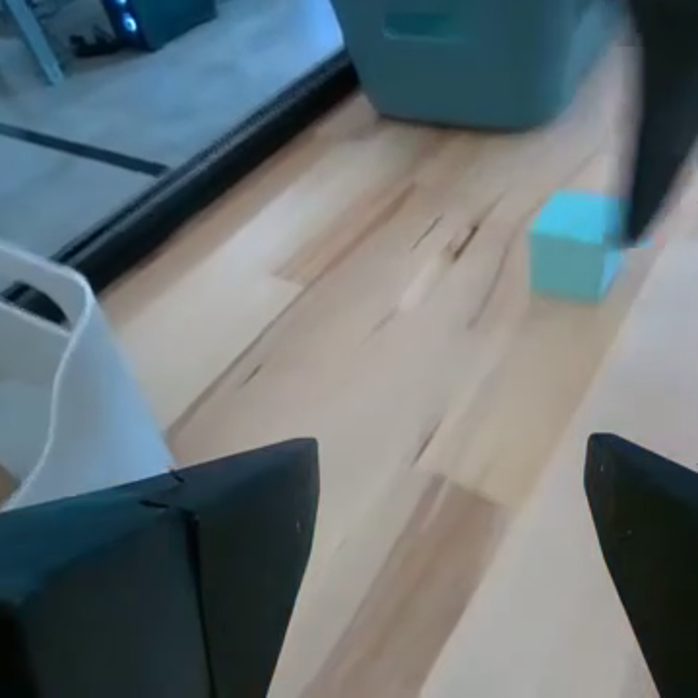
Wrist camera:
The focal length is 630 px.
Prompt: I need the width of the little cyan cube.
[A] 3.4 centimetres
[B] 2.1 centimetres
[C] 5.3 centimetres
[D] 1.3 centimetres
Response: [A]

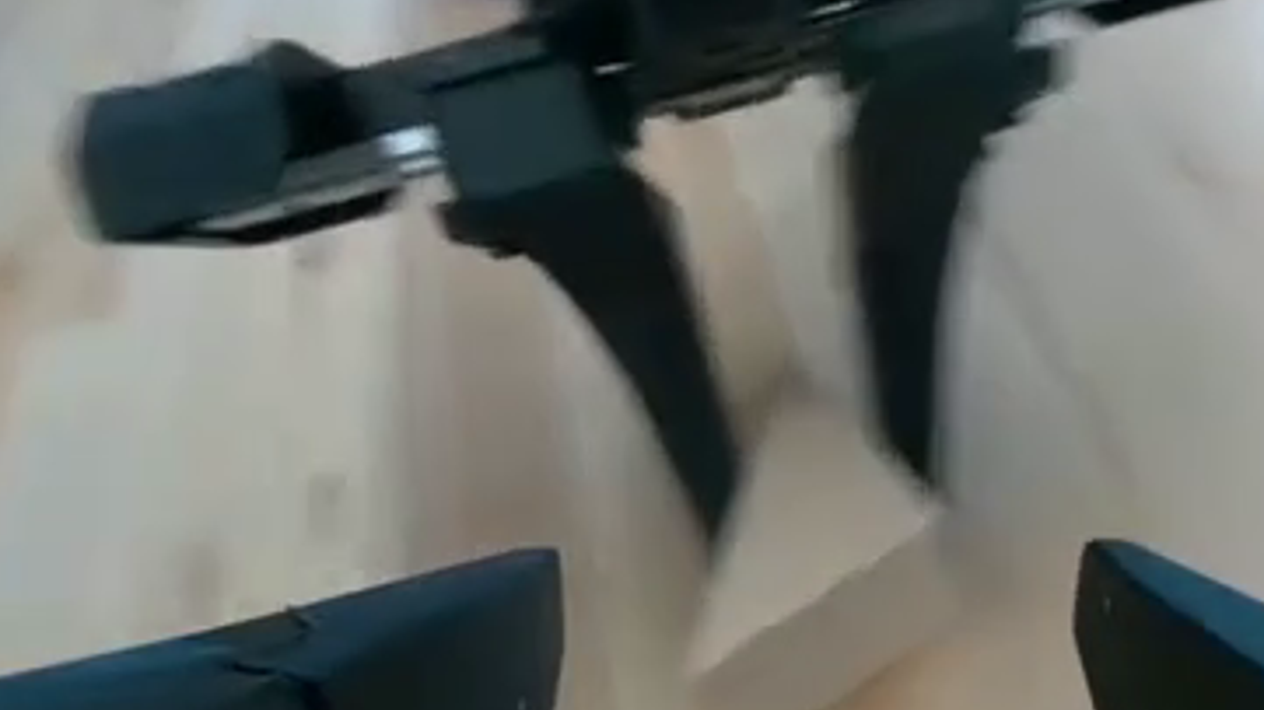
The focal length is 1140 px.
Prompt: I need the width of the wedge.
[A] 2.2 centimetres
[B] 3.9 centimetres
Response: [B]

